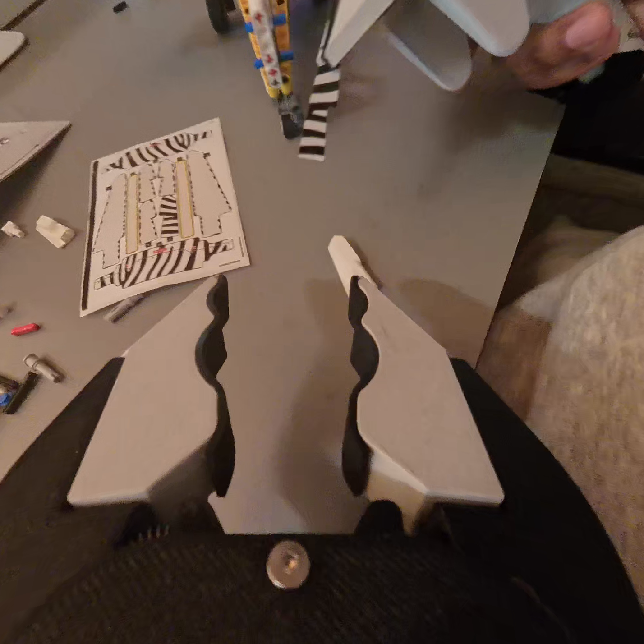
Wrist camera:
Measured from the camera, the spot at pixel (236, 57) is 30.0 centimeters away.
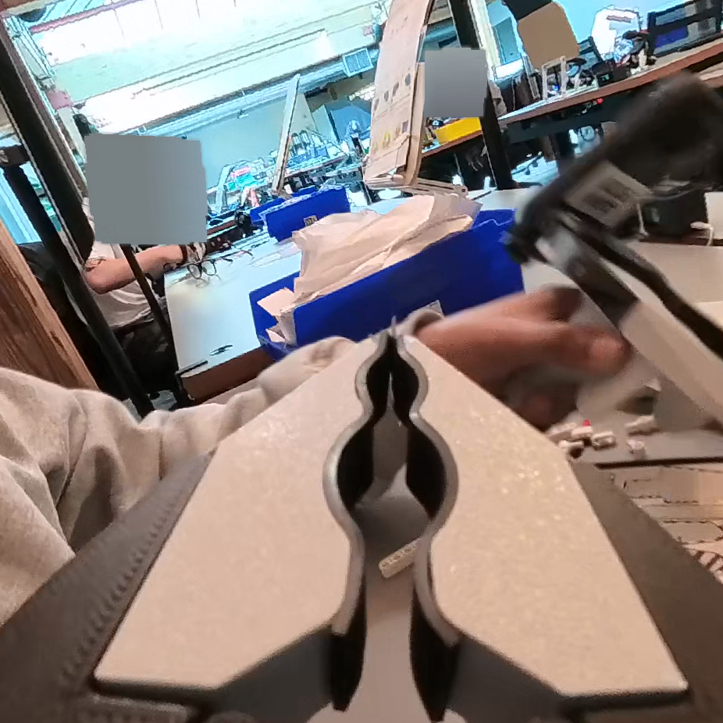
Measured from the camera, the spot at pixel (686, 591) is 7.1 centimeters away.
